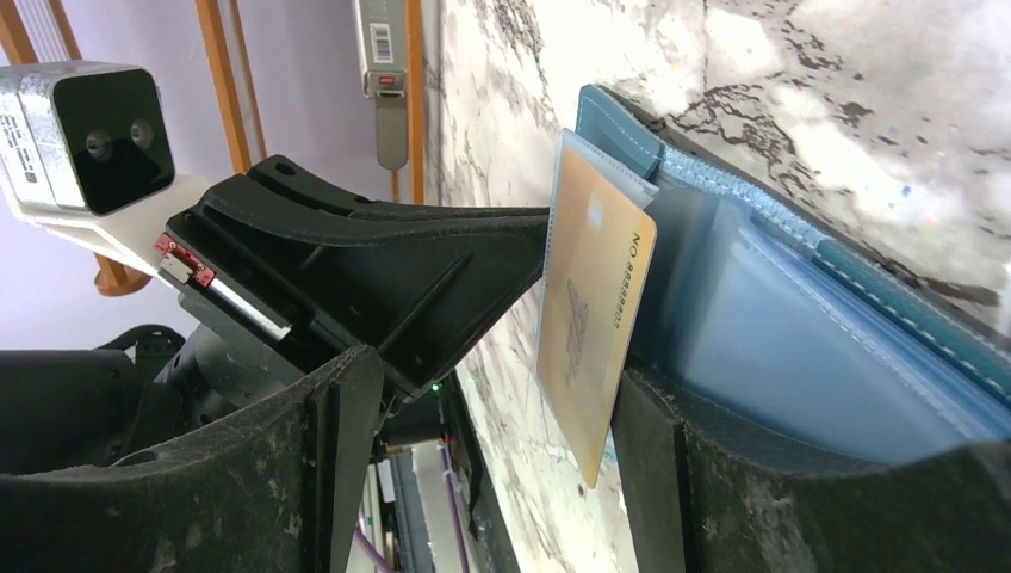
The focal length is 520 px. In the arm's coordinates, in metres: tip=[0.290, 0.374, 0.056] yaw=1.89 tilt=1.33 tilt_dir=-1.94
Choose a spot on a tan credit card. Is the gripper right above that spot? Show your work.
Tan credit card: at (601, 227)
Spot straight below the gripper: (566, 346)
Offset right in the picture ≈ 0.021 m
Offset up in the picture ≈ 0.037 m
Picture right, in the arm's axes = (cos(yaw), sin(yaw)) = (cos(1.89), sin(1.89)) = (-0.314, 0.949)
Picture up, in the arm's axes = (-sin(yaw), cos(yaw)) = (-0.949, -0.314)
Move = offset right × picture right + offset up × picture up = 0.021 × (-0.314, 0.949) + 0.037 × (-0.949, -0.314) = (-0.042, 0.008) m
Goal = tip + move = (0.290, 0.374) + (-0.042, 0.008) = (0.248, 0.382) m
Distance to move = √((-0.042)² + 0.008²) = 0.043 m
Lined up (within 0.02 m)? 0.043 ≥ 0.02, so no
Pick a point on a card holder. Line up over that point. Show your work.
Card holder: at (767, 322)
Spot straight below the gripper: (566, 346)
Offset right in the picture ≈ 0.062 m
Offset up in the picture ≈ 0.023 m
Picture right, in the arm's axes = (cos(yaw), sin(yaw)) = (cos(1.89), sin(1.89)) = (-0.314, 0.949)
Picture up, in the arm's axes = (-sin(yaw), cos(yaw)) = (-0.949, -0.314)
Move = offset right × picture right + offset up × picture up = 0.062 × (-0.314, 0.949) + 0.023 × (-0.949, -0.314) = (-0.041, 0.052) m
Goal = tip + move = (0.290, 0.374) + (-0.041, 0.052) = (0.249, 0.426) m
Distance to move = √((-0.041)² + 0.052²) = 0.066 m
Lined up already (within 0.02 m)? 0.066 ≥ 0.02, so no
